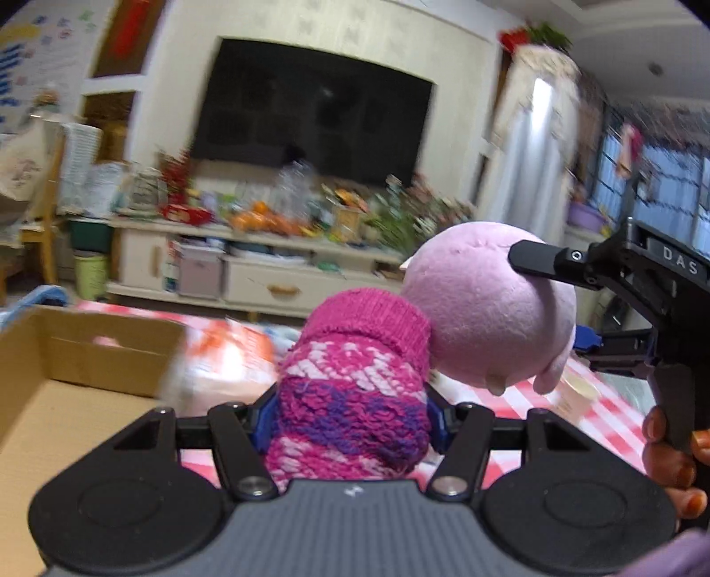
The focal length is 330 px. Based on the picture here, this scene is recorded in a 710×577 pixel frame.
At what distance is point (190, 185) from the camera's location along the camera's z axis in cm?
138.3

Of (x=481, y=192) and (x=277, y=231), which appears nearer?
(x=277, y=231)

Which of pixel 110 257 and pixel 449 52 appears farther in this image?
pixel 449 52

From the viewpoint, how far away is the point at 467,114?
152.1 cm

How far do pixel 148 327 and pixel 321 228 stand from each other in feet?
4.135

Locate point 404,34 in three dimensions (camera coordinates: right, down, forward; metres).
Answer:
(0.265, -1.455, 1.279)

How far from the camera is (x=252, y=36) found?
1148mm

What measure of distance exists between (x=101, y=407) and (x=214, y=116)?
4.767ft

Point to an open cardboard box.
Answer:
(67, 369)

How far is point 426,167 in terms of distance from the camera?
160.1cm

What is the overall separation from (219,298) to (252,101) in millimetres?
927

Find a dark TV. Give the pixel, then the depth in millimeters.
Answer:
(311,111), 1336 millimeters

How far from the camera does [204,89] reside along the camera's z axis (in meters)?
1.178

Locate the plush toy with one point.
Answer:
(484, 306)

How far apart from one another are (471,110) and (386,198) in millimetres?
743

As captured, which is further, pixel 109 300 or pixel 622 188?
pixel 622 188

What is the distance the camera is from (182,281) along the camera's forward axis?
1.268 meters

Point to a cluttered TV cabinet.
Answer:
[266, 266]

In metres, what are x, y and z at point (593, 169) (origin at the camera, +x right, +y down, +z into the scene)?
(1.802, -1.059, 1.827)

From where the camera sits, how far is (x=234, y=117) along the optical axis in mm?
1271

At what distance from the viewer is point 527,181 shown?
1352 mm
